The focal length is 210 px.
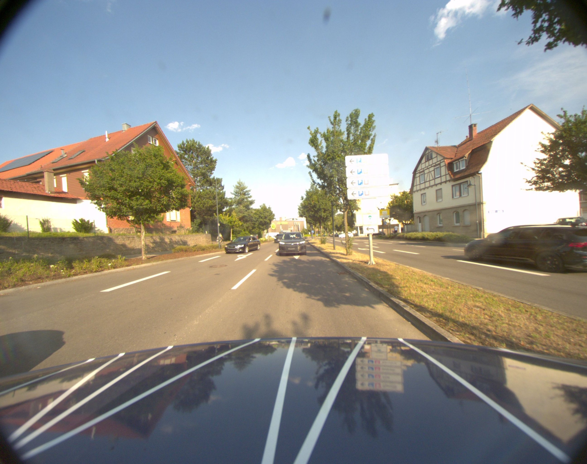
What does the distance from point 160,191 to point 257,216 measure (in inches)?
925

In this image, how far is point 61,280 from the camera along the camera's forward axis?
770 cm

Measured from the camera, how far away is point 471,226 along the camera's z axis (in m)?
21.2

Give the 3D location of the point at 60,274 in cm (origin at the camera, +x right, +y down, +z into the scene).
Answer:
(-936, 162, 824)

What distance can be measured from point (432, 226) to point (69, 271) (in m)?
33.4

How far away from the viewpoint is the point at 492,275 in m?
6.94

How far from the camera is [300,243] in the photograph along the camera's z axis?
13.8 metres

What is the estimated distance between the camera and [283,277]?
25.1ft

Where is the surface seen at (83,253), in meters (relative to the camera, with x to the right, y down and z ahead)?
(-15.06, 1.39, 14.73)

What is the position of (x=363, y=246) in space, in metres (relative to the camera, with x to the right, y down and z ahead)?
(6.81, 1.25, 20.49)

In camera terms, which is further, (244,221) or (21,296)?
(244,221)

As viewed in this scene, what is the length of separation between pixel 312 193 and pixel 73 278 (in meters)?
17.9

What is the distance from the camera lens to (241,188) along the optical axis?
38857 millimetres

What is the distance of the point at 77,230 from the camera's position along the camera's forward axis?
16.7 metres

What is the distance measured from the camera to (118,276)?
8982mm

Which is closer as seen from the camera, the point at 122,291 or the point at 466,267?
the point at 122,291

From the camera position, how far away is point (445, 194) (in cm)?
2443

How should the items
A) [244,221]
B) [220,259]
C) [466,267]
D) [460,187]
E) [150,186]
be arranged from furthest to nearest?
[244,221], [460,187], [220,259], [150,186], [466,267]

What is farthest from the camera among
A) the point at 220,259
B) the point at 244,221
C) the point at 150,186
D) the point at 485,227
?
the point at 244,221

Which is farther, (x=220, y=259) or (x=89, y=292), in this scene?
(x=220, y=259)

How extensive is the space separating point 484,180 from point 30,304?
29579mm

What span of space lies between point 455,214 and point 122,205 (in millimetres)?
30195

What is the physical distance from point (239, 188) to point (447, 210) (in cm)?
3281
